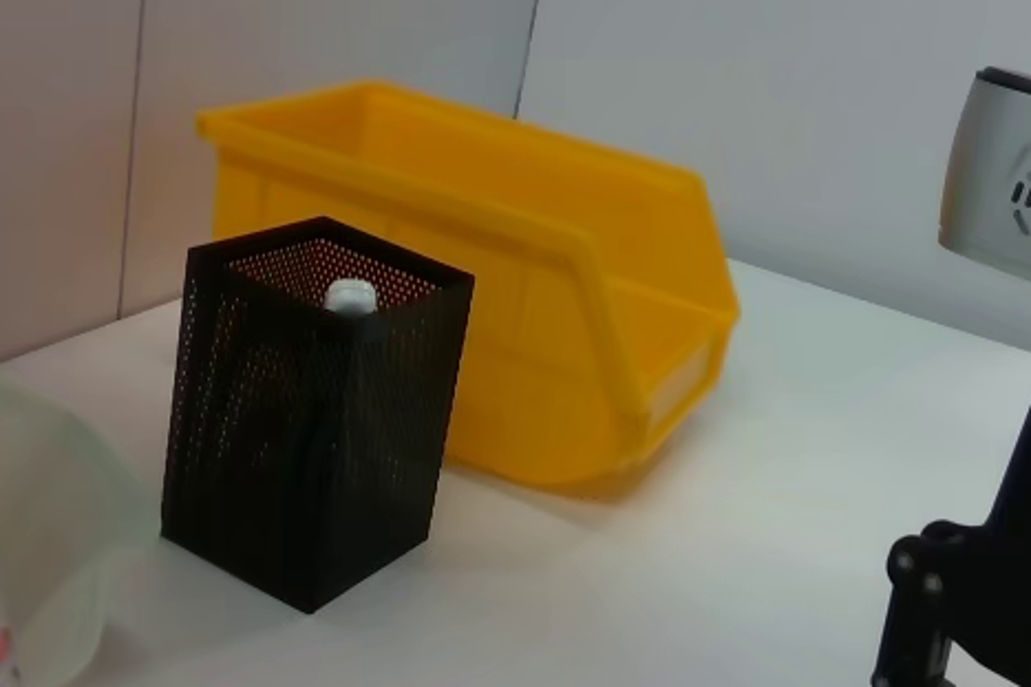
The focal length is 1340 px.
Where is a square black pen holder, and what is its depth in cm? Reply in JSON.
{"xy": [310, 407], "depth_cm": 43.4}
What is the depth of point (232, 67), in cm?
66.7
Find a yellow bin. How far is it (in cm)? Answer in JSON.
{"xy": [524, 275], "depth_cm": 52.7}
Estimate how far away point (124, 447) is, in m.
0.54
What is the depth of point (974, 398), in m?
0.76
